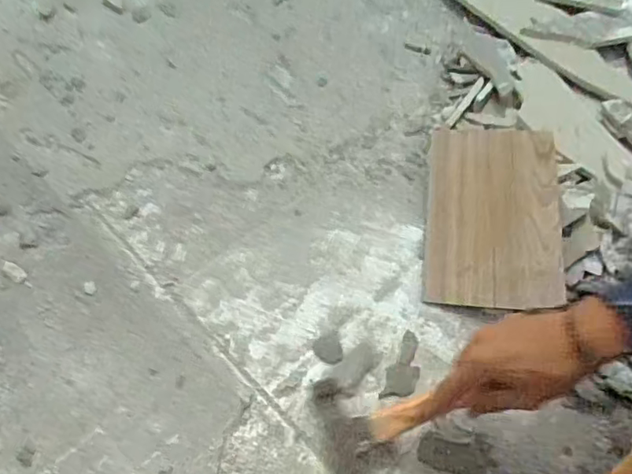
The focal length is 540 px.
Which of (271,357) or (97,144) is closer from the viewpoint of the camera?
(271,357)

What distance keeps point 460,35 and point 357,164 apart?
1.074 feet

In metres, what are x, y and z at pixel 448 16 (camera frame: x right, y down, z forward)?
(0.227, -0.379, 0.943)

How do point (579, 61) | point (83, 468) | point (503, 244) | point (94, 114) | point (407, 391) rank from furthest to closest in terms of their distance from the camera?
point (579, 61)
point (94, 114)
point (503, 244)
point (407, 391)
point (83, 468)

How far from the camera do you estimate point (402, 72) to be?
0.88m

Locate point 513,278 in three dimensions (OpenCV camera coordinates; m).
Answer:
(0.234, 0.049, 0.656)

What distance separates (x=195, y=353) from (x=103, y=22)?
24.00 inches

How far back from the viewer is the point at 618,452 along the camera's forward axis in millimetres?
561

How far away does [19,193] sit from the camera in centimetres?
65.9

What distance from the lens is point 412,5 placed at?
3.208 ft

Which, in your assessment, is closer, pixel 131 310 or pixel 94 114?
pixel 131 310

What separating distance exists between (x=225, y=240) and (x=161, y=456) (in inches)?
10.22

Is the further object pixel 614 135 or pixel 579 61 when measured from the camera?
pixel 579 61

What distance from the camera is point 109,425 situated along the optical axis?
0.53 meters

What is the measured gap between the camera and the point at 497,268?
25.90 inches

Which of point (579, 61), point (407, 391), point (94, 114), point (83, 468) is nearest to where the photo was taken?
point (83, 468)

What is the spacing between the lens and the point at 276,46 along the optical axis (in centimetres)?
88.4

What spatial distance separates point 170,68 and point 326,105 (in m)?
0.25

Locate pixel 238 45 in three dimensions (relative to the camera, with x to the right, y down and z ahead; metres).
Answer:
(-0.127, -0.316, 0.878)

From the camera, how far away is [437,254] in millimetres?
657

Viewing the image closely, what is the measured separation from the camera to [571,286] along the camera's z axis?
0.66 m

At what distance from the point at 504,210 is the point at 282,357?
32.7cm

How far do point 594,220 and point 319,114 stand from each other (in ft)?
1.27
